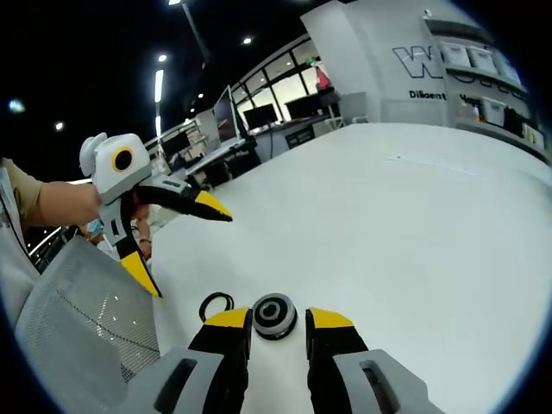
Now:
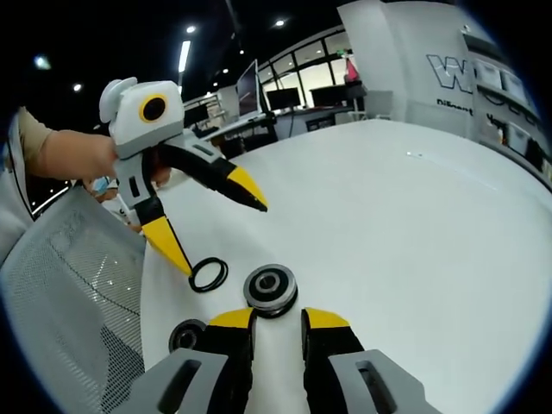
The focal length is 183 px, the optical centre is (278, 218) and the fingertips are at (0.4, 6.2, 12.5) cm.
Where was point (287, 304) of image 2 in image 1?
[289, 327]
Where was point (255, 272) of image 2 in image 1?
[259, 302]
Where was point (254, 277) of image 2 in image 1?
[257, 306]
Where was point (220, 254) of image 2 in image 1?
[223, 287]
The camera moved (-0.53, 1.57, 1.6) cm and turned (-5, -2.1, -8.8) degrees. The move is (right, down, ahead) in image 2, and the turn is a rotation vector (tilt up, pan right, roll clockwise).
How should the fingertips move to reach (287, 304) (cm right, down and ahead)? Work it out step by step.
Same point in image 1: (289, 327)
Lens distortion: too large to triangulate
Estimated depth: about 12.5 cm
Right of the camera: about 0.7 cm
Down from the camera: about 6.4 cm
Offset = (right, down, depth) - fingertips = (0.7, 6.4, 12.5) - (0.4, 6.2, 12.5) = (0.3, 0.2, 0.0) cm
Between the fingers? yes
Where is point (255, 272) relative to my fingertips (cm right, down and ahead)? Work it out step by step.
Same point in image 1: (259, 302)
Lens distortion: small
Corrected for the turn = (259, 302) rotated by (5, 2.1, 8.8) degrees = (255, 280)
Shift in y = 280 - 272 = 8 px, too small to triangulate
Estimated depth: about 14.6 cm
Right of the camera: about -1.9 cm
Down from the camera: about 4.5 cm
Offset = (right, down, depth) - fingertips = (-1.9, 4.5, 14.6) - (0.4, 6.2, 12.5) = (-2.3, -1.7, 2.1) cm
Between the fingers? no
